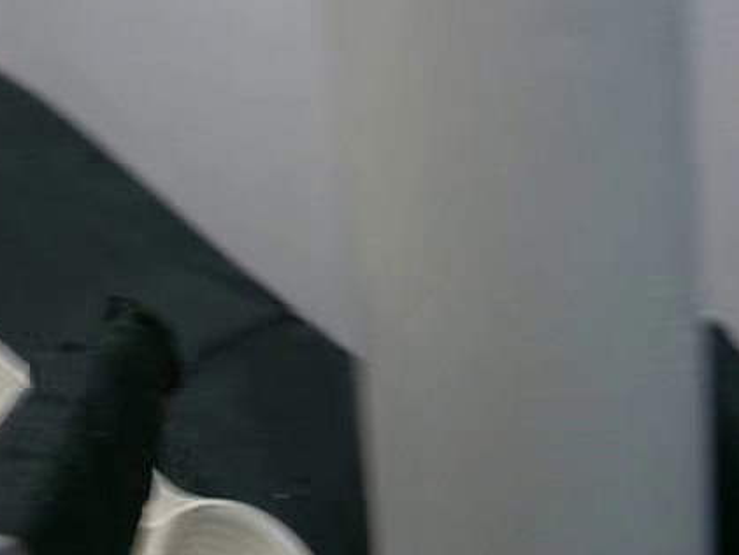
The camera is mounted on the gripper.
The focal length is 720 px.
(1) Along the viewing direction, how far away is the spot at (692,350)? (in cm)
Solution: ~7 cm
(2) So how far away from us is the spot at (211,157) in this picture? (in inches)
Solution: ~19 in
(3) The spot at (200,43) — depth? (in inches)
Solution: ~19 in
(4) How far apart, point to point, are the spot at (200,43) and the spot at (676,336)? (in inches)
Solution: ~18 in
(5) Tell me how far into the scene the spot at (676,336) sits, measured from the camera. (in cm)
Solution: ~7 cm
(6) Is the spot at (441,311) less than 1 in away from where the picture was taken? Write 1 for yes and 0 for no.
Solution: 0
